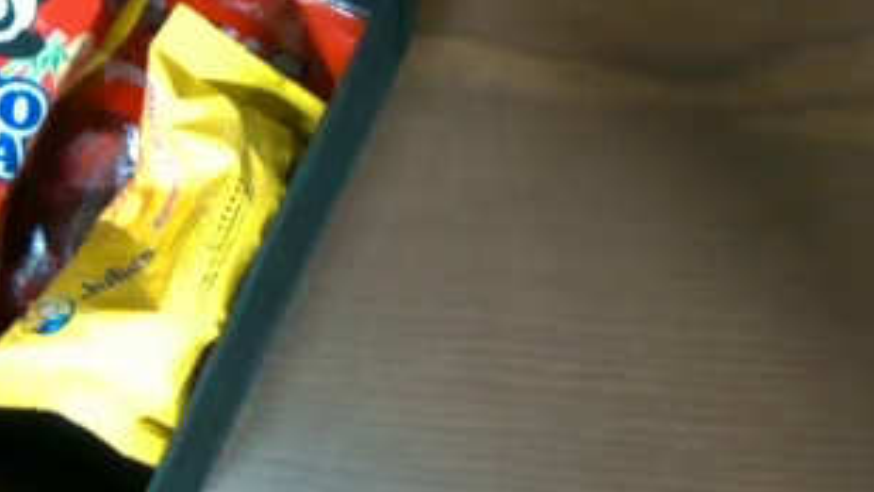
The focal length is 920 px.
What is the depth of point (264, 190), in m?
0.246
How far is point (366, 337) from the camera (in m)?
0.321
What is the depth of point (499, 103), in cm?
33.2
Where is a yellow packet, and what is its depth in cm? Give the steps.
Location: (94, 360)
Edges: (65, 413), (246, 52)
Apparent size = sqrt((246 - 65)^2 + (413 - 52)^2) = 404 px
Real size: about 10.7 cm
Depth = focal length * real size / apparent size = 920 * 10.7 / 404 = 24.4 cm
